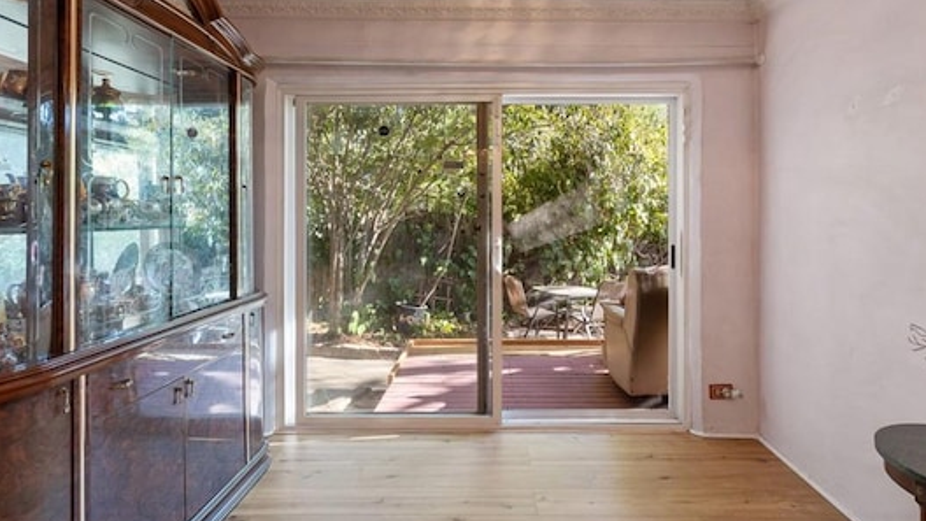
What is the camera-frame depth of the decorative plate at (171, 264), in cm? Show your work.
Opposite edges: (142, 267), (193, 267)
Physical size across the line of sight: about 20.3 cm
Apparent size = 193 - 142 = 51 px
Focal length: about 520 px
Distance from the camera = focal length * physical size / apparent size = 520 * 20.3 / 51 = 207.0 cm
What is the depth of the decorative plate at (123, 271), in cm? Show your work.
Opposite edges: (131, 242), (121, 295)
Physical size across the line of sight: about 19.3 cm
Apparent size = sqrt((131 - 121)^2 + (295 - 242)^2) = 54 px
Distance from the camera = focal length * physical size / apparent size = 520 * 19.3 / 54 = 185.9 cm
